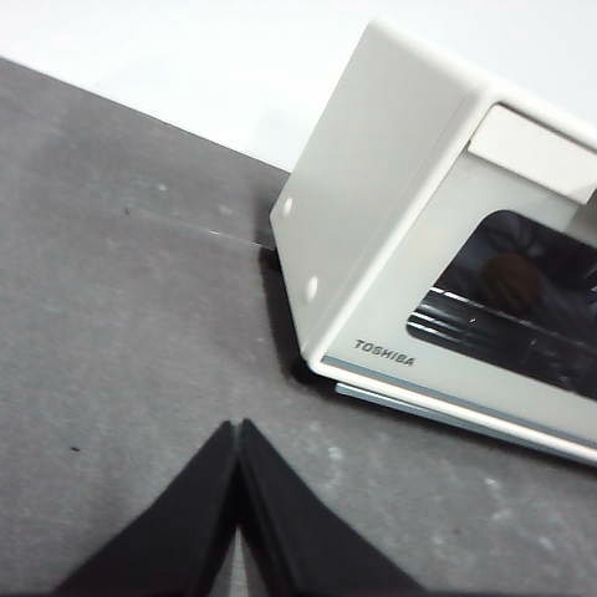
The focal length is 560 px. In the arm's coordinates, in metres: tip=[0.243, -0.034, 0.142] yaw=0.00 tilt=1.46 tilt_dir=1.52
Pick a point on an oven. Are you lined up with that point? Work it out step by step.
Oven: at (427, 250)
Spot straight below the gripper: below the picture
Gap right in the picture ≈ 0.103 m
Gap up in the picture ≈ 0.180 m
Picture right, in the arm's axes = (cos(yaw), sin(yaw)) = (cos(0.00), sin(0.00)) = (1.000, 0.000)
Picture up, in the arm's axes = (-sin(yaw), cos(yaw)) = (0.000, 1.000)
Move = gap right × picture right + gap up × picture up = 0.103 × (1.000, 0.000) + 0.180 × (0.000, 1.000) = (0.103, 0.180) m
New position = tip + move = (0.243, -0.034) + (0.103, 0.180) = (0.346, 0.146) m
Distance to move = √(0.103² + 0.180²) = 0.207 m
Lined up (within 0.02 m)? 0.207 ≥ 0.02, so no
